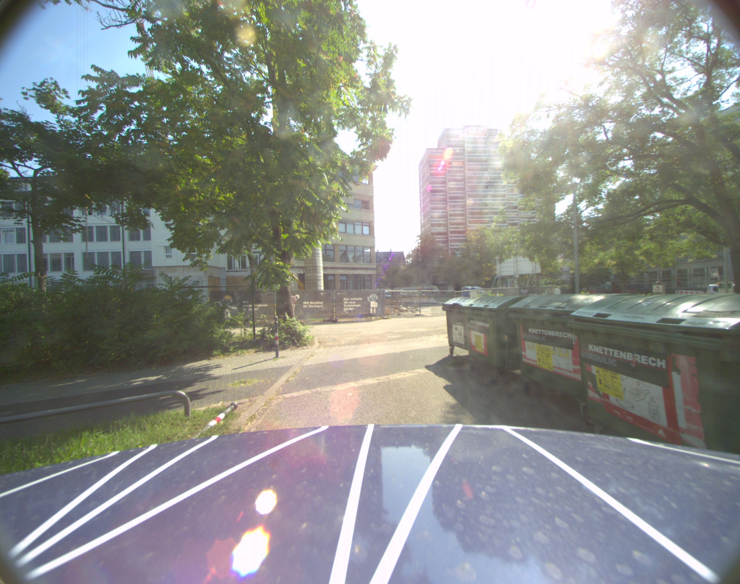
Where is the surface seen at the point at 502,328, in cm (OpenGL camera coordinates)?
(208, -54, -411)

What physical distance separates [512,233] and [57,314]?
15087 millimetres

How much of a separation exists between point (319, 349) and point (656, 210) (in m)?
15.3

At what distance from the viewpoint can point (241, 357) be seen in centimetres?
693

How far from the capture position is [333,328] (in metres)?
14.0

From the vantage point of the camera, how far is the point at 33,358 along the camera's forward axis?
5531 mm

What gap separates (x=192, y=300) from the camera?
7185mm

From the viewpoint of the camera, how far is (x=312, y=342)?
8.22 meters

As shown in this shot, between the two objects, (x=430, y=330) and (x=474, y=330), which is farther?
(x=430, y=330)

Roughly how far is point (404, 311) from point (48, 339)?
69.6ft

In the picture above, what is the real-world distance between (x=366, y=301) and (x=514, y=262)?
20.9 meters

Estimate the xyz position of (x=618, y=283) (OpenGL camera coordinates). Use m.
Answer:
(39.52, 1.78, -41.55)

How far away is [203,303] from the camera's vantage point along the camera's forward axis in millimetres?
7545

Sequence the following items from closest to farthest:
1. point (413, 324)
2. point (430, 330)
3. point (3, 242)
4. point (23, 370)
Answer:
point (23, 370) → point (430, 330) → point (413, 324) → point (3, 242)

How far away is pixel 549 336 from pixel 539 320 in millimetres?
218

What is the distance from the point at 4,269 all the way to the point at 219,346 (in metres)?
58.3

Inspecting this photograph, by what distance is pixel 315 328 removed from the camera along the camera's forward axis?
45.9ft

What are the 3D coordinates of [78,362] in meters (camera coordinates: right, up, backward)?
(-6.35, -1.47, -5.63)

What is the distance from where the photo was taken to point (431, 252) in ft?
156

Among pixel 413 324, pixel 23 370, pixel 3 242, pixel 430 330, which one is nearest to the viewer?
pixel 23 370

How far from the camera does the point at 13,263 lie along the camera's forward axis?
124 ft

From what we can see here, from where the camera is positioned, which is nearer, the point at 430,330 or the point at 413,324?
the point at 430,330

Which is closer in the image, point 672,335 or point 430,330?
point 672,335
